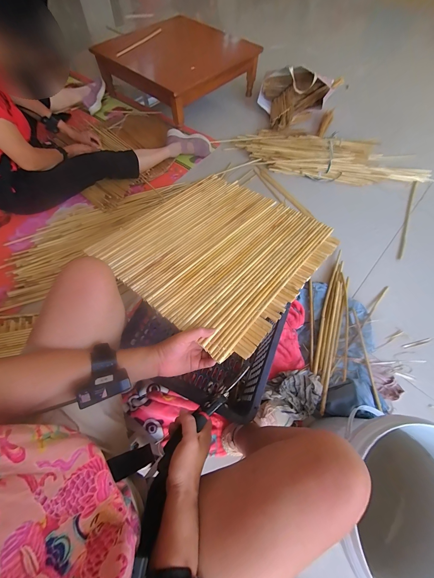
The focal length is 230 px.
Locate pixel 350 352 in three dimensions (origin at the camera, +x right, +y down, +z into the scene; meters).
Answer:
(0.452, 0.217, 0.775)

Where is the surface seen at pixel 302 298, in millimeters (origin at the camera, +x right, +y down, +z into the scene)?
(325, 37, 868)

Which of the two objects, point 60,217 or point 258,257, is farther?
point 60,217

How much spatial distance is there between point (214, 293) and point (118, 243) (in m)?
0.29

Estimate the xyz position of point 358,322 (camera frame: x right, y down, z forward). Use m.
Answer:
(0.515, 0.120, 0.832)

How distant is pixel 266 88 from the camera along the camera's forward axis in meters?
1.47

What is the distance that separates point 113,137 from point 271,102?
100.1cm

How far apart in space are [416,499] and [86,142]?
1.80m

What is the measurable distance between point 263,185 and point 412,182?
76.2cm

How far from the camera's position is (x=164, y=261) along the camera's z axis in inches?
21.33

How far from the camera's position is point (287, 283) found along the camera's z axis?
511 mm

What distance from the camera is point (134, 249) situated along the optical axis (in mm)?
566

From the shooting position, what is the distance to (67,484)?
25.3 cm

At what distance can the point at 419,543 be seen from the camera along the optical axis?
1.498ft

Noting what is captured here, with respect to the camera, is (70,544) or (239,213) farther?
(239,213)

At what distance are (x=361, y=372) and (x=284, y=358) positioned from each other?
0.24 m

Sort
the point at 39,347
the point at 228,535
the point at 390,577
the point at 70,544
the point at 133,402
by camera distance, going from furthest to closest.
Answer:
the point at 133,402 → the point at 390,577 → the point at 39,347 → the point at 228,535 → the point at 70,544

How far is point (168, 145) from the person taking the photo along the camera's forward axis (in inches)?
46.04

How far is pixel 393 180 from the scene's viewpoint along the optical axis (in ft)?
3.85

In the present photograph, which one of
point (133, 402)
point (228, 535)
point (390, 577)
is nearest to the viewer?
point (228, 535)

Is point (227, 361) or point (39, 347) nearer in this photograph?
point (39, 347)

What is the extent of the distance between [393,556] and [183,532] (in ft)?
1.59

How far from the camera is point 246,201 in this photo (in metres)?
0.69
